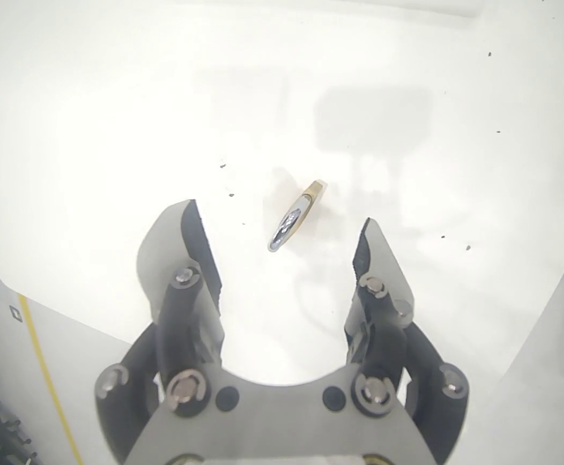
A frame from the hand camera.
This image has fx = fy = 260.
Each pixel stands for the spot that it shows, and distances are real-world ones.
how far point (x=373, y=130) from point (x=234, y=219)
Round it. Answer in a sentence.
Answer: Point (x=373, y=130) and point (x=234, y=219) sit about 0.12 m from each other.
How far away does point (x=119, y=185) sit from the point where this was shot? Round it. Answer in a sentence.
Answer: The camera sees point (x=119, y=185) at a depth of 0.23 m.
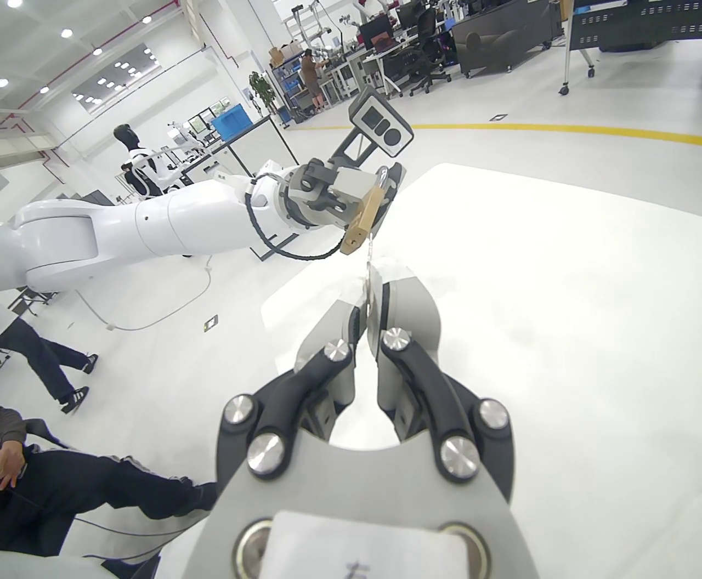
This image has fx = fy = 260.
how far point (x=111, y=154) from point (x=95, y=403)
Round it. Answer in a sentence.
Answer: Point (x=111, y=154) and point (x=95, y=403) sit about 4.95 m from each other.
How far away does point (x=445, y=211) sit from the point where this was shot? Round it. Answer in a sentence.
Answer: The camera sees point (x=445, y=211) at a depth of 0.55 m.
